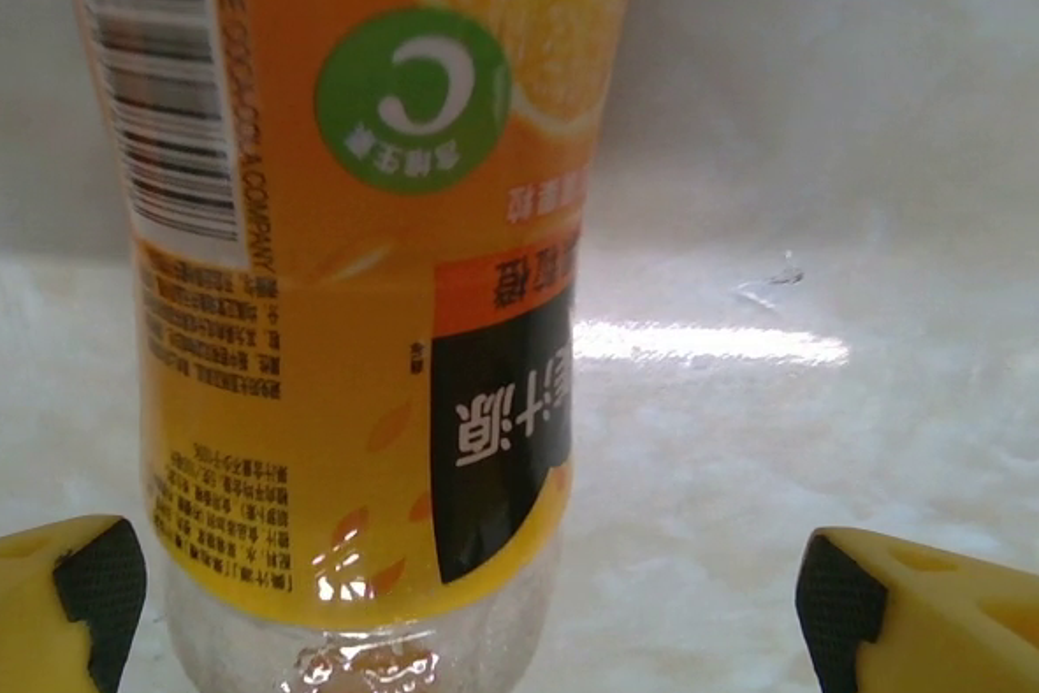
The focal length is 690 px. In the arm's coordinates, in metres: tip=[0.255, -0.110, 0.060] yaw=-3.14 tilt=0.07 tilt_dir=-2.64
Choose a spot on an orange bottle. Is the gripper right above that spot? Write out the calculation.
Orange bottle: pixel (356, 317)
Where the gripper would land: (470, 555)
Error right in the picture: about -0.011 m
Error up in the picture: about 0.042 m
Picture right, in the arm's axes = (cos(yaw), sin(yaw)) = (cos(-3.14), sin(-3.14)) = (-1.000, -0.002)
Picture up, in the arm's axes = (-sin(yaw), cos(yaw)) = (0.002, -1.000)
Move = error right * picture right + error up * picture up = -0.011 * (-1.000, -0.002) + 0.042 * (0.002, -1.000) = (0.011, -0.042) m
New position = tip + move = (0.255, -0.110) + (0.011, -0.042) = (0.266, -0.152) m
Distance to move = sqrt(0.011^2 + (-0.042)^2) = 0.043 m
Lined up (within 0.02 m)? 0.043 >= 0.02, so no
